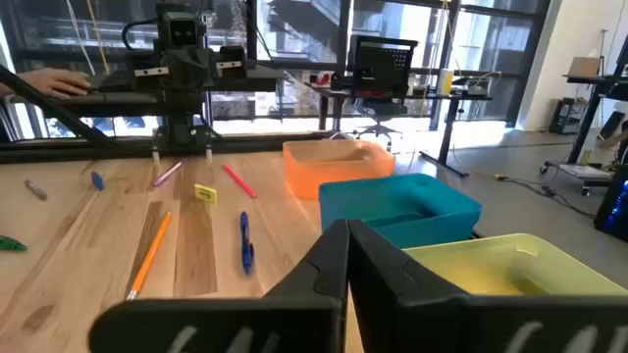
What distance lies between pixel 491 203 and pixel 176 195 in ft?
8.821

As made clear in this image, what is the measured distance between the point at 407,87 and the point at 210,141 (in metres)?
2.154

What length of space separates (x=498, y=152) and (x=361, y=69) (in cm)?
258.6

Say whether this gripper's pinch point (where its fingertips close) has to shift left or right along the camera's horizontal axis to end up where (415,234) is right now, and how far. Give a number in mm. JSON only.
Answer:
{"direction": "right", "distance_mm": 99}

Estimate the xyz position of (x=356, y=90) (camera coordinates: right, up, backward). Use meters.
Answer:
(0.285, 0.667, -2.445)

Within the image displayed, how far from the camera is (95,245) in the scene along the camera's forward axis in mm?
383

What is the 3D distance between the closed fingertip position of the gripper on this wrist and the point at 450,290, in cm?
5.2

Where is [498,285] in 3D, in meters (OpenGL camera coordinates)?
(0.198, -0.120, -0.349)

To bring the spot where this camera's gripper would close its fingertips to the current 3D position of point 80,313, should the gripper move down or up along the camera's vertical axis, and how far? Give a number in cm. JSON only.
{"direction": "down", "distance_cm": 10.6}

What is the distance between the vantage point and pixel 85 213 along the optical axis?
45.0 cm

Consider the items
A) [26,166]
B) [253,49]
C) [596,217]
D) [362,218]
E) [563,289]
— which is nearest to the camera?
[563,289]

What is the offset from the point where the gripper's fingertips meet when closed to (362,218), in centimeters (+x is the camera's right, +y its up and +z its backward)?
(5.4, -4.2, -36.6)

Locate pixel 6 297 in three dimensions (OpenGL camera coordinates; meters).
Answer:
(-0.297, -0.114, -0.300)

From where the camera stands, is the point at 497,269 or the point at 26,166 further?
the point at 26,166

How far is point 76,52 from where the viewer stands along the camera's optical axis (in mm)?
2920

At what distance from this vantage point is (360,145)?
2.200ft

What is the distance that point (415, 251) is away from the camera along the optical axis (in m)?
0.306

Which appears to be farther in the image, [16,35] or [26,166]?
[16,35]

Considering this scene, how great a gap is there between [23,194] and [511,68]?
532.5 centimetres

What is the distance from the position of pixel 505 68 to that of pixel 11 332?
5.327 metres

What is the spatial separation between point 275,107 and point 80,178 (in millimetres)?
3251

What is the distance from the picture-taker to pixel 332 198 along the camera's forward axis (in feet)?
1.457

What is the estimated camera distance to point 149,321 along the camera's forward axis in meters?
0.035

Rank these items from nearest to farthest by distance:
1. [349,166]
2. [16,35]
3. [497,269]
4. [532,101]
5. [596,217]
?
[497,269], [349,166], [596,217], [16,35], [532,101]

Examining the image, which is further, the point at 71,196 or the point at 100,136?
the point at 100,136

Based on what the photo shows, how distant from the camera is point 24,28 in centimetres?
275.7

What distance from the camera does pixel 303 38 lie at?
3564mm
